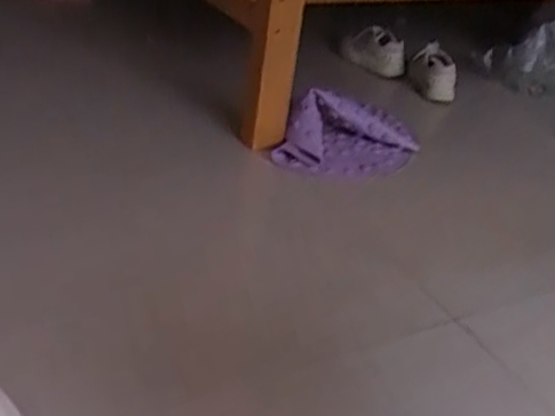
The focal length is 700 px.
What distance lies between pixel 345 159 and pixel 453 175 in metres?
0.244

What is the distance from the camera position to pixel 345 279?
45.80 inches

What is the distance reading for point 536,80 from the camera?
6.335 ft

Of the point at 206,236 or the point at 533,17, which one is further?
the point at 533,17

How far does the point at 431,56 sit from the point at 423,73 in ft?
0.181

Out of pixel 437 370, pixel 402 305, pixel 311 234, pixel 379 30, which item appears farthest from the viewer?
pixel 379 30

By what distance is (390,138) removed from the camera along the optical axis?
4.971ft

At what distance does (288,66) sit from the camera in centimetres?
145.9

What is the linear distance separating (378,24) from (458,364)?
3.619 feet

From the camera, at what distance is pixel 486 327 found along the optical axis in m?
1.073

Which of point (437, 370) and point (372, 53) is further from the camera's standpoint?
point (372, 53)

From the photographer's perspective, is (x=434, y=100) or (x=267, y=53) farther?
(x=434, y=100)

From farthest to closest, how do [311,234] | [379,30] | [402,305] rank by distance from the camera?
[379,30]
[311,234]
[402,305]

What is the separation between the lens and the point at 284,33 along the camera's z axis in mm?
1376

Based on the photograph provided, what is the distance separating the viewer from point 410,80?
6.293 ft

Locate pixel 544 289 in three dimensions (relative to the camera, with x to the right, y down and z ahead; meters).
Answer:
(0.441, 0.135, 1.182)

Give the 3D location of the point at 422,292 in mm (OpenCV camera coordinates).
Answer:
(234, 135, 1143)

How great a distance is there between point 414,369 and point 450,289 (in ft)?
0.707

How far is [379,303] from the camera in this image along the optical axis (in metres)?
1.113

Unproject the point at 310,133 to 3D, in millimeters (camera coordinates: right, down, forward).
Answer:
(68, -155, 1461)

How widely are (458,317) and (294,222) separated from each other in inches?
13.40

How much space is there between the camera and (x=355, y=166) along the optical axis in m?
1.453

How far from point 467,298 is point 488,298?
3.7 centimetres
